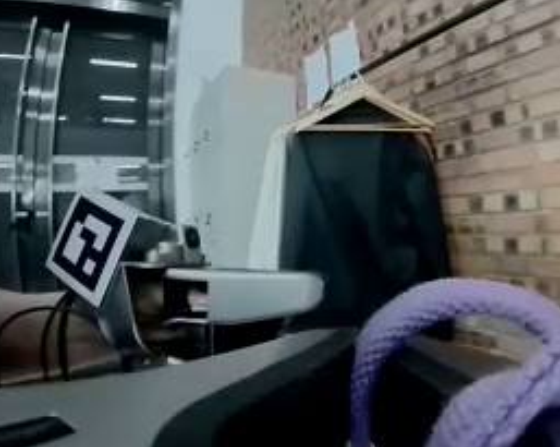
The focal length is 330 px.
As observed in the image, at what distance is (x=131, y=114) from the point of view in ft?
8.005

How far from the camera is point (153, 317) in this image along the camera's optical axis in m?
0.228

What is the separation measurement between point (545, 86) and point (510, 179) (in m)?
0.275

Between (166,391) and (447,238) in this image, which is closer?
(166,391)

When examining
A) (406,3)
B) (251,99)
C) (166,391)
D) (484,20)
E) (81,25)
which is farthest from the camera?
(81,25)

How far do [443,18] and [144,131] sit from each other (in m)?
2.264

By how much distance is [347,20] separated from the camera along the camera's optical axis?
4.261ft

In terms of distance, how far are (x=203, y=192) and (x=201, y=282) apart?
1.832 meters

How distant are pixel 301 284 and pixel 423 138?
933 millimetres

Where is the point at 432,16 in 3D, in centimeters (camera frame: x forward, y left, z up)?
(88.9, -49.2, 69.6)

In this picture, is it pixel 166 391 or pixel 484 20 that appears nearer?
pixel 166 391

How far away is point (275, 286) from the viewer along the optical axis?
21.8 cm

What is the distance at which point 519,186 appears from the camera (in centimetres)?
73.2

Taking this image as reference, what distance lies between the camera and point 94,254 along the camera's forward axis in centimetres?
22.3

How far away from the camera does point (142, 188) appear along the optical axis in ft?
8.237

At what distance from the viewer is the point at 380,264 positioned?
0.939 meters

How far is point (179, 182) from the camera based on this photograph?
8.020 feet

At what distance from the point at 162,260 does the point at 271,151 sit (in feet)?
3.044

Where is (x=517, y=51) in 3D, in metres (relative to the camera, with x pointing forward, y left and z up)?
(0.656, -0.628, 0.454)

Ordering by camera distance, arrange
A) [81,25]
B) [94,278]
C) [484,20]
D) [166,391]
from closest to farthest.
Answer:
[166,391]
[94,278]
[484,20]
[81,25]

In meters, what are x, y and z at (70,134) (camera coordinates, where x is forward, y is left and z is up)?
(2.280, 1.545, 0.577)

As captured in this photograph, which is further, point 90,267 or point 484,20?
point 484,20

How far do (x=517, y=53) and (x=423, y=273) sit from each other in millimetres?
705
